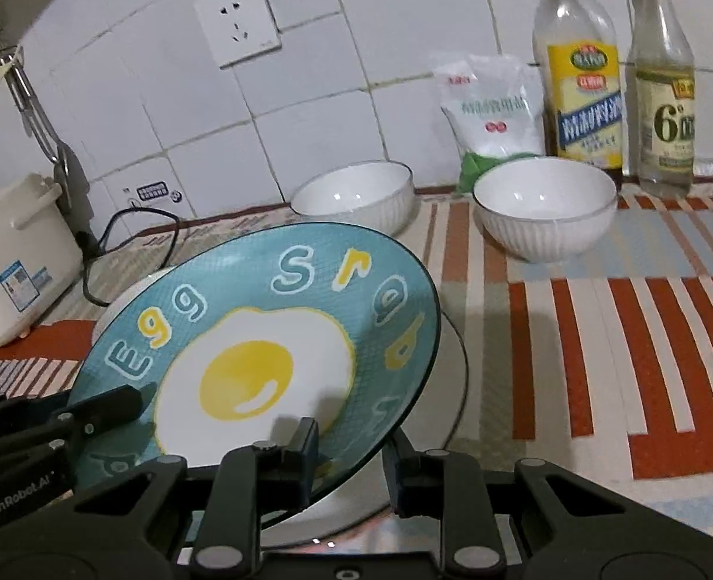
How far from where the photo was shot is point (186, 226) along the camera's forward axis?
0.612 m

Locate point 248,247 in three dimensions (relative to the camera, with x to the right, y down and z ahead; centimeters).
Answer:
(-6.2, -2.5, 24.7)

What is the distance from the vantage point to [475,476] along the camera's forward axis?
8.1 centimetres

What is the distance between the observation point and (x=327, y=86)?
462mm

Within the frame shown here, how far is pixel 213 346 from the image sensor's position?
21.8cm

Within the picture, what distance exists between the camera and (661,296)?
0.884ft

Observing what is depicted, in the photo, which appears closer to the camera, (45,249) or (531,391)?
(531,391)

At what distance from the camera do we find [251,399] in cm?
18.3

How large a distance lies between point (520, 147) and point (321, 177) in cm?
20.7

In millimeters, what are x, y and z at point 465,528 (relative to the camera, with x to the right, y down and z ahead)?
(18, 39, 62)

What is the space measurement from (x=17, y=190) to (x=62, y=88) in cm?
17.1

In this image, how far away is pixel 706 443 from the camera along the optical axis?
173 mm

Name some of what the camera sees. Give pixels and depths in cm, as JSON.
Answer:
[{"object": "white rice cooker", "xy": [2, 267], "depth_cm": 47.3}, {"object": "white bag", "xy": [493, 115], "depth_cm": 41.3}]

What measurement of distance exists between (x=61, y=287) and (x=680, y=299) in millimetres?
777

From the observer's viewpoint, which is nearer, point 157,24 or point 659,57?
point 659,57

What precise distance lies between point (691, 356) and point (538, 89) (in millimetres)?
297

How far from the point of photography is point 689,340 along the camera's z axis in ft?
0.757

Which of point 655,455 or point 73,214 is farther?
point 73,214
